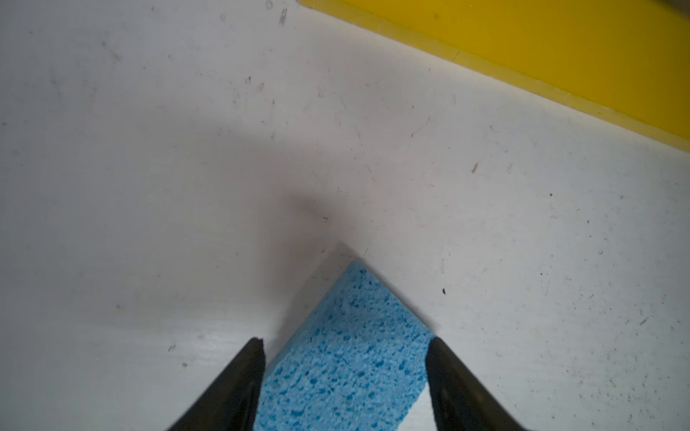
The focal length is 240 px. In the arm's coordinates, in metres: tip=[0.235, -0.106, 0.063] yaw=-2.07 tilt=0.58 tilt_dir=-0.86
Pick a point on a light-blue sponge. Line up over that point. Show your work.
Light-blue sponge: pixel (346, 376)
Where the gripper would land: (328, 313)
Error right in the picture: about 0.010 m
Error up in the picture: about -0.033 m
Picture right, in the arm's axes = (cos(yaw), sin(yaw)) = (cos(-2.07), sin(-2.07)) = (-0.479, -0.878)
Picture up, in the arm's axes = (-sin(yaw), cos(yaw)) = (0.878, -0.479)
Move = error right * picture right + error up * picture up = 0.010 * (-0.479, -0.878) + (-0.033) * (0.878, -0.479) = (-0.034, 0.007) m
New position = tip + move = (0.235, -0.106) + (-0.034, 0.007) = (0.201, -0.099) m
Length of the move = sqrt((-0.034)^2 + 0.007^2) = 0.035 m
Lined up already (within 0.02 m)? 0.035 >= 0.02, so no
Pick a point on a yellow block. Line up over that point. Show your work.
Yellow block: pixel (600, 56)
Where the gripper would land: (328, 313)
Error right in the picture: about 0.211 m
Error up in the picture: about 0.165 m
Picture right, in the arm's axes = (cos(yaw), sin(yaw)) = (cos(-2.07), sin(-2.07)) = (-0.479, -0.878)
Picture up, in the arm's axes = (-sin(yaw), cos(yaw)) = (0.878, -0.479)
Move = error right * picture right + error up * picture up = 0.211 * (-0.479, -0.878) + 0.165 * (0.878, -0.479) = (0.044, -0.264) m
New position = tip + move = (0.235, -0.106) + (0.044, -0.264) = (0.279, -0.370) m
Length of the move = sqrt(0.044^2 + (-0.264)^2) = 0.268 m
Lined up already (within 0.02 m)? 0.268 >= 0.02, so no
